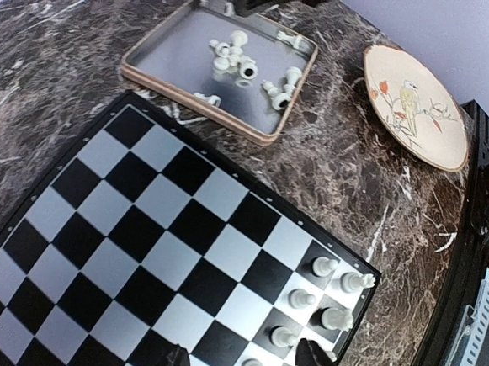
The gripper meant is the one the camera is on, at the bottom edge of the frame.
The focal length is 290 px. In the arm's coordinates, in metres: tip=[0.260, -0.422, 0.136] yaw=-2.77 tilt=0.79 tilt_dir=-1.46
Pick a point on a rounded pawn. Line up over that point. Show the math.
Rounded pawn: pixel (282, 336)
Going straight down, the gripper lands at: (205, 329)
Offset right in the image ≈ 0.054 m
Offset up in the image ≈ -0.007 m
Image right, in the arm's axes = (cos(yaw), sin(yaw)) = (cos(-2.77), sin(-2.77)) = (-0.932, -0.363)
Image up, in the arm's axes = (-sin(yaw), cos(yaw)) = (0.363, -0.932)
Move = offset right × image right + offset up × image up = 0.054 × (-0.932, -0.363) + (-0.007) × (0.363, -0.932) = (-0.053, -0.013) m
New position = tip + move = (0.260, -0.422) + (-0.053, -0.013) = (0.207, -0.435) m
Length of the move = √((-0.053)² + (-0.013)²) = 0.055 m
Lined up before moving (within 0.02 m)? 0.055 ≥ 0.02, so no
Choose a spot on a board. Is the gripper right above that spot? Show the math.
Board: pixel (146, 246)
Going straight down, the gripper lands at: (205, 329)
Offset right in the image ≈ -0.043 m
Offset up in the image ≈ 0.058 m
Image right, in the arm's axes = (cos(yaw), sin(yaw)) = (cos(-2.77), sin(-2.77)) = (-0.932, -0.363)
Image up, in the arm's axes = (-sin(yaw), cos(yaw)) = (0.363, -0.932)
Move = offset right × image right + offset up × image up = -0.043 × (-0.932, -0.363) + 0.058 × (0.363, -0.932) = (0.061, -0.038) m
New position = tip + move = (0.260, -0.422) + (0.061, -0.038) = (0.321, -0.460) m
Length of the move = √(0.061² + (-0.038)²) = 0.072 m
Lined up (within 0.02 m)? 0.072 ≥ 0.02, so no
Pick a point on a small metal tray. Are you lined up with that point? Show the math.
Small metal tray: pixel (170, 62)
Going straight down, the gripper lands at: (205, 329)
Offset right in the image ≈ -0.042 m
Offset up in the image ≈ 0.246 m
Image right, in the arm's axes = (cos(yaw), sin(yaw)) = (cos(-2.77), sin(-2.77)) = (-0.932, -0.363)
Image up, in the arm's axes = (-sin(yaw), cos(yaw)) = (0.363, -0.932)
Move = offset right × image right + offset up × image up = -0.042 × (-0.932, -0.363) + 0.246 × (0.363, -0.932) = (0.128, -0.214) m
New position = tip + move = (0.260, -0.422) + (0.128, -0.214) = (0.388, -0.636) m
Length of the move = √(0.128² + (-0.214)²) = 0.249 m
Lined up (within 0.02 m)? 0.249 ≥ 0.02, so no
